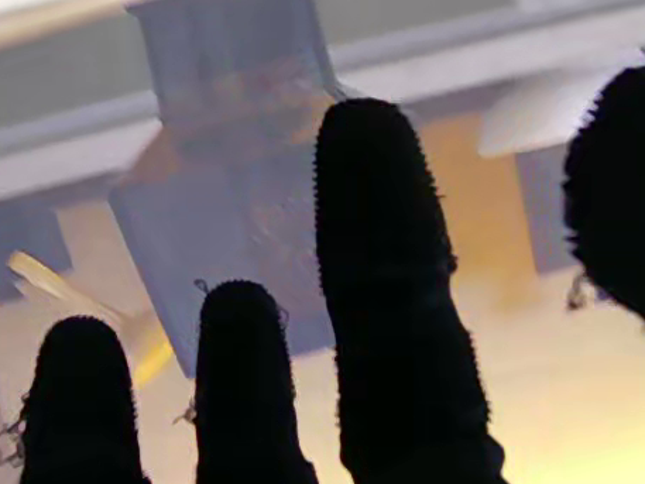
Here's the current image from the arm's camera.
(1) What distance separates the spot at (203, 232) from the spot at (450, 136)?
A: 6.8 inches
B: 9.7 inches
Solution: A
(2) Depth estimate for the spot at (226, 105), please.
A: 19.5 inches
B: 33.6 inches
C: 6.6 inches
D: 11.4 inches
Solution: A
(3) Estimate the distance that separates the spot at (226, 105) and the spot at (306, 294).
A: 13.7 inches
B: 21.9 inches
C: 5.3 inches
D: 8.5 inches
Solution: C
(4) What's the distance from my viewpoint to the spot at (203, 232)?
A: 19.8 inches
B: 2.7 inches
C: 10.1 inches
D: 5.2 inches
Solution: A
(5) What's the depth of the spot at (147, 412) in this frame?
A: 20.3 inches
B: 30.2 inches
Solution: A
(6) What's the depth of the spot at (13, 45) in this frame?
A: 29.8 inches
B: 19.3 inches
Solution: B
